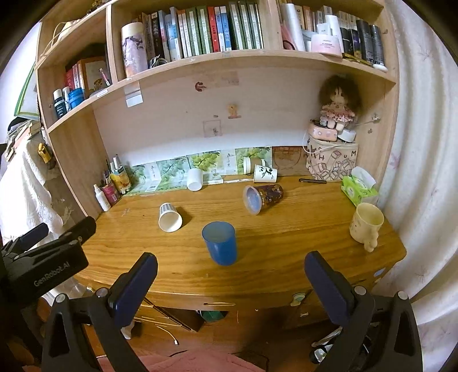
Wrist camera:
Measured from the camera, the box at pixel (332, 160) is 57 centimetres away.
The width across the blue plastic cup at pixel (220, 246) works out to 6 centimetres.
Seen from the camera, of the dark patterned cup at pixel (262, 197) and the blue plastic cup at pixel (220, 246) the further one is the dark patterned cup.
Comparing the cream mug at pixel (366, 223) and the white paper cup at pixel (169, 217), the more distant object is the white paper cup.
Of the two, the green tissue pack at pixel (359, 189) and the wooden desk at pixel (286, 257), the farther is the green tissue pack.
